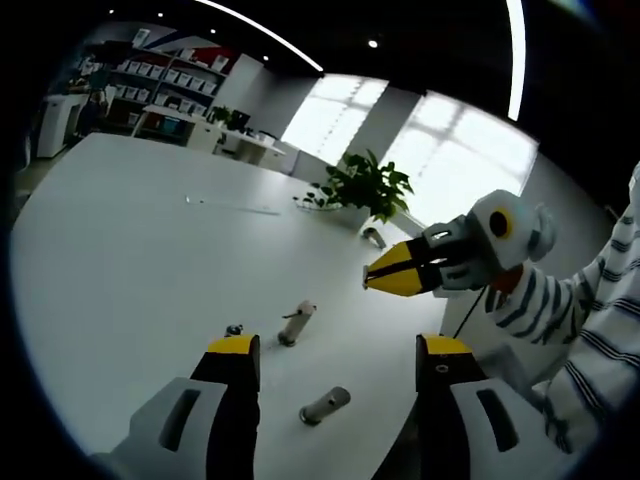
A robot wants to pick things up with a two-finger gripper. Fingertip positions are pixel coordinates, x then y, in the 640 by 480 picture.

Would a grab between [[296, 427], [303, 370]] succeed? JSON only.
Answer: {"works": false, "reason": "slips"}

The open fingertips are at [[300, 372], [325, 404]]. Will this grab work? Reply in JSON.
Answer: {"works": false, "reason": "finger_hits_object"}

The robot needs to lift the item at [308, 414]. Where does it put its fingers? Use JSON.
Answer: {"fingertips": [[312, 390], [338, 421]]}

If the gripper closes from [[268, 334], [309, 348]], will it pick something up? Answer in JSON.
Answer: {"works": false, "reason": "misses"}

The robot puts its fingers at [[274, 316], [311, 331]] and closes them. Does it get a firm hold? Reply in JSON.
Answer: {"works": true}

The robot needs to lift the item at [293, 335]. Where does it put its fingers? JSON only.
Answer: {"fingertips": [[289, 308], [304, 340]]}

